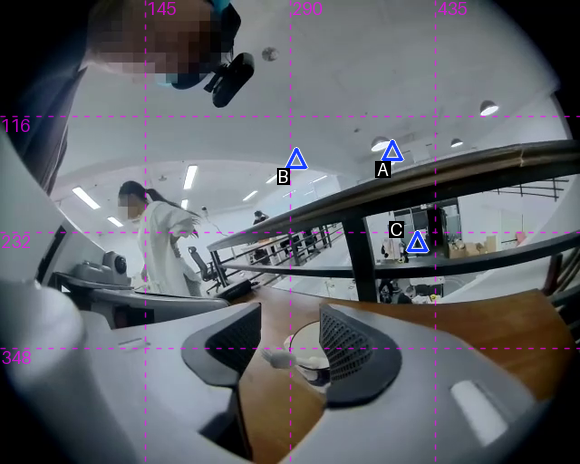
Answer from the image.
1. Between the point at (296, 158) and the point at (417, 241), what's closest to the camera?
The point at (296, 158)
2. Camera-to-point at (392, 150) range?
Approx. 4.09 m
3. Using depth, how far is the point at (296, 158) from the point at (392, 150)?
Approx. 4.45 m
